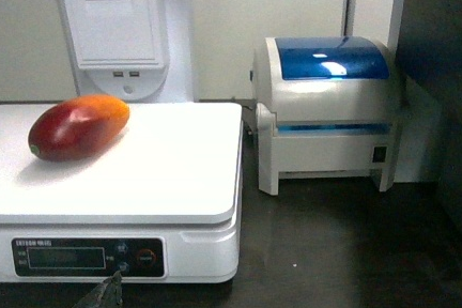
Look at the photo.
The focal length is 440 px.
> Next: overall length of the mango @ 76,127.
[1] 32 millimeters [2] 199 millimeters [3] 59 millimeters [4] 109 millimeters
4
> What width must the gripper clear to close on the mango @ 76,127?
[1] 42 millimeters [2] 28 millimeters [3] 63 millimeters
3
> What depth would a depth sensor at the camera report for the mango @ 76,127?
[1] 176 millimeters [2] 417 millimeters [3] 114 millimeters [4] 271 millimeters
2
